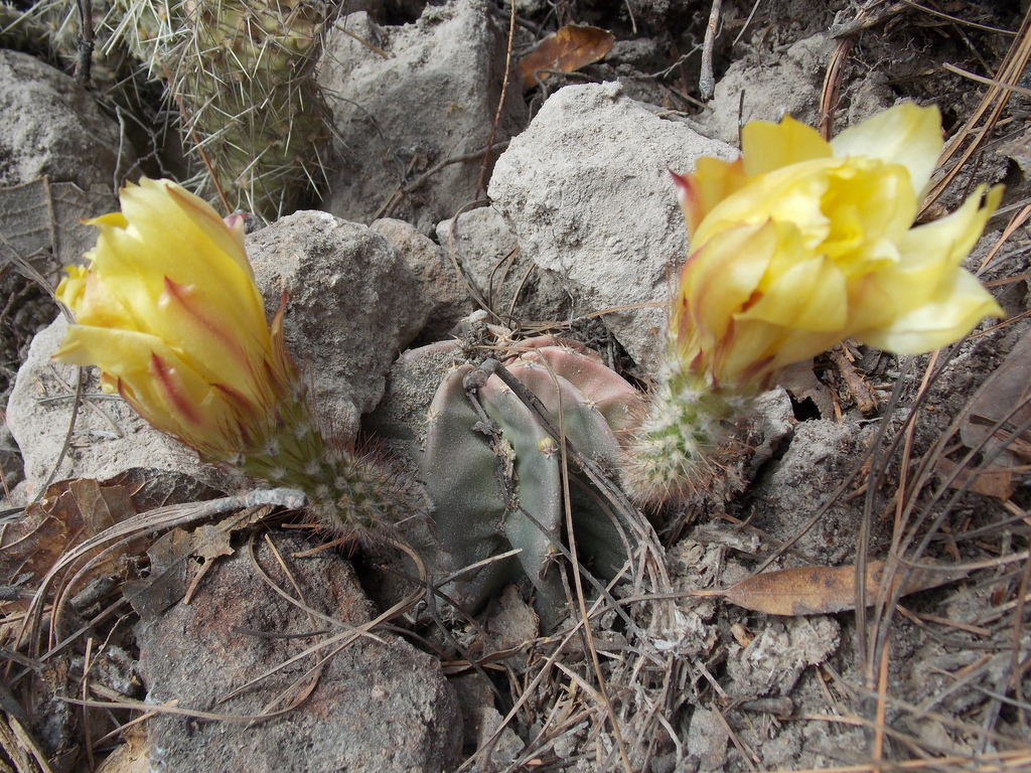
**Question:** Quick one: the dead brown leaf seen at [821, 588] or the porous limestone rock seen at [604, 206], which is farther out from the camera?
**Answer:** The porous limestone rock, by depth.

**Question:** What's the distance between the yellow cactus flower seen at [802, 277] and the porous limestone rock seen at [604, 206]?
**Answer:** Just about 10.5 centimetres.

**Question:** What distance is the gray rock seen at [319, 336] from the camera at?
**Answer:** Close to 22.7 centimetres.

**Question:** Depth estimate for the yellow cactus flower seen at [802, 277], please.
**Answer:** It's 13.7 centimetres away.

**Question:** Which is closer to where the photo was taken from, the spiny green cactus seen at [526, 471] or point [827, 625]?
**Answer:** Point [827, 625] is nearer.

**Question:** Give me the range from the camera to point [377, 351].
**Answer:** 23.8 centimetres from the camera.

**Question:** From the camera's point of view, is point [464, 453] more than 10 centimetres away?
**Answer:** Yep

